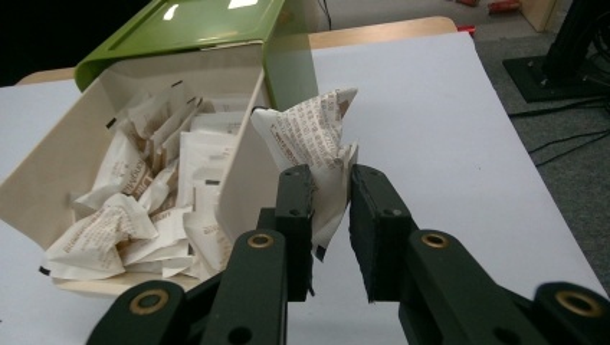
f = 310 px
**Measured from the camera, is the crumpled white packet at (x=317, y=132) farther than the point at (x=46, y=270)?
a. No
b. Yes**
a

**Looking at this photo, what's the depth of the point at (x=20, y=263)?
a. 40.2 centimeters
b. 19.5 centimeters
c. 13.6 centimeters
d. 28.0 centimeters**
d

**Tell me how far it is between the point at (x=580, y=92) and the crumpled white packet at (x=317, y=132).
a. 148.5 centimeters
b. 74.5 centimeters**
a

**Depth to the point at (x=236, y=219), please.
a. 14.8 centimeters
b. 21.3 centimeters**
a

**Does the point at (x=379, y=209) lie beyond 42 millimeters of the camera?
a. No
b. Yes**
b

